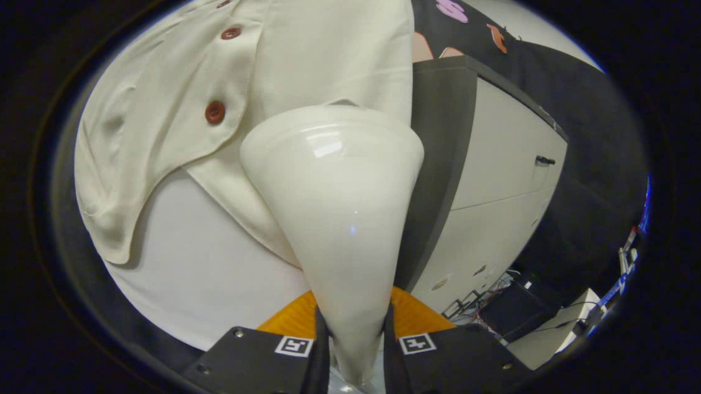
Under 20 cm from the camera, the spot at (216, 204)? Answer yes or no.
Yes
Next: the spot at (387, 64) or the spot at (220, 119), which is closer to the camera? Reply in plain English.
Of the spot at (387, 64) and the spot at (220, 119), the one in front from the camera's view is the spot at (220, 119).
Depth reading at the spot at (472, 114), in centimetres? Reply in plain English.
The estimated depth of the spot at (472, 114) from the camera is 12.9 cm.
